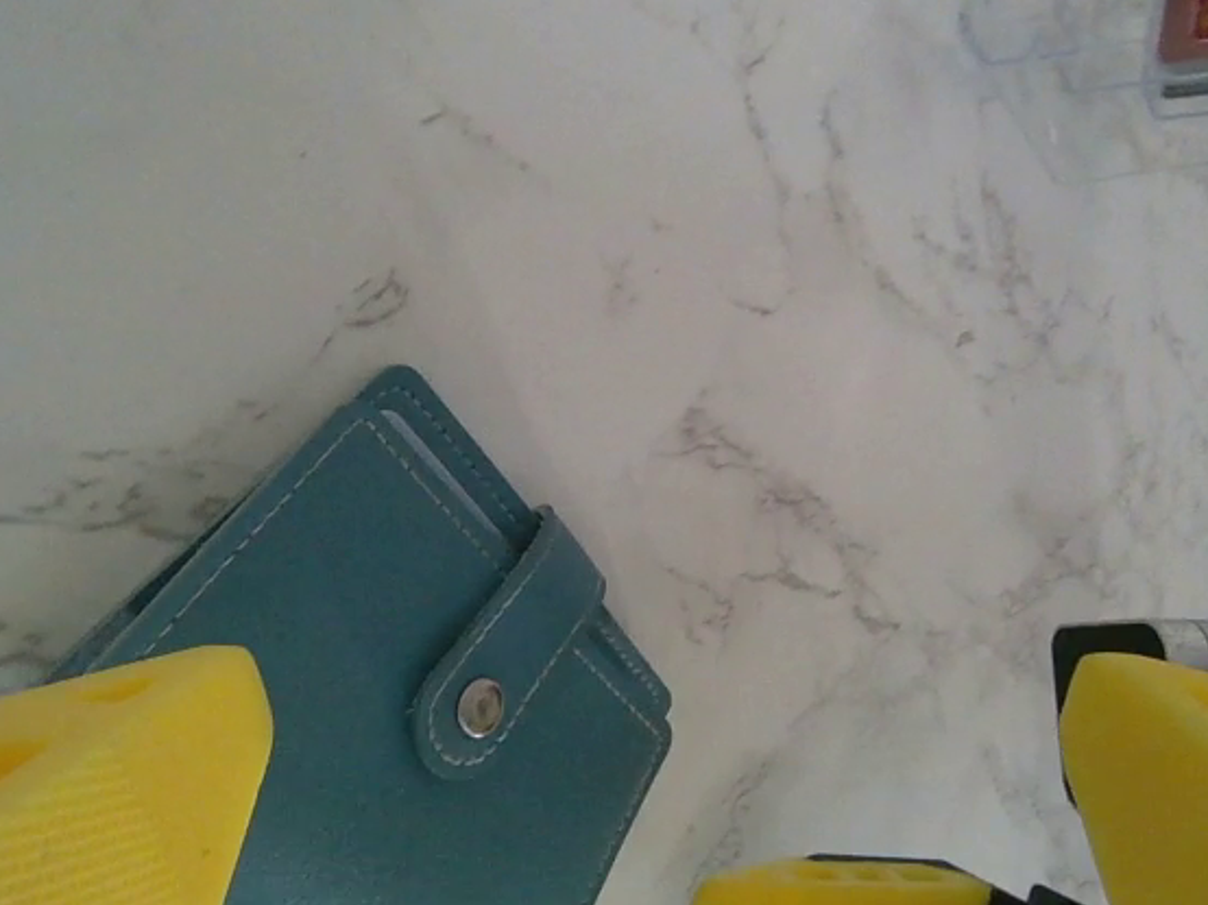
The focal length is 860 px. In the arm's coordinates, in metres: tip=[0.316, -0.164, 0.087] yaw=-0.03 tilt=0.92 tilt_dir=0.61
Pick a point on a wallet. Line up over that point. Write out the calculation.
Wallet: pixel (356, 674)
Going straight down, the gripper lands at: (389, 604)
Offset right in the picture ≈ -0.007 m
Offset up in the picture ≈ -0.010 m
Picture right, in the arm's axes = (cos(yaw), sin(yaw)) = (cos(-0.03), sin(-0.03)) = (1.000, -0.030)
Picture up, in the arm's axes = (-sin(yaw), cos(yaw)) = (0.030, 1.000)
Move = offset right * picture right + offset up * picture up = -0.007 * (1.000, -0.030) + (-0.010) * (0.030, 1.000) = (-0.007, -0.010) m
New position = tip + move = (0.316, -0.164) + (-0.007, -0.010) = (0.309, -0.174) m
Length of the move = sqrt((-0.007)^2 + (-0.010)^2) = 0.012 m
Lined up already (within 0.02 m)? 0.012 < 0.02, so yes
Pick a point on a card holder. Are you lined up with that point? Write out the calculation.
Card holder: pixel (1052, 46)
Going straight down, the gripper lands at: (389, 604)
Offset right in the picture ≈ 0.305 m
Offset up in the picture ≈ 0.186 m
Picture right, in the arm's axes = (cos(yaw), sin(yaw)) = (cos(-0.03), sin(-0.03)) = (1.000, -0.030)
Picture up, in the arm's axes = (-sin(yaw), cos(yaw)) = (0.030, 1.000)
Move = offset right * picture right + offset up * picture up = 0.305 * (1.000, -0.030) + 0.186 * (0.030, 1.000) = (0.311, 0.177) m
New position = tip + move = (0.316, -0.164) + (0.311, 0.177) = (0.627, 0.013) m
Length of the move = sqrt(0.311^2 + 0.177^2) = 0.358 m
Lined up (within 0.02 m)? 0.358 >= 0.02, so no
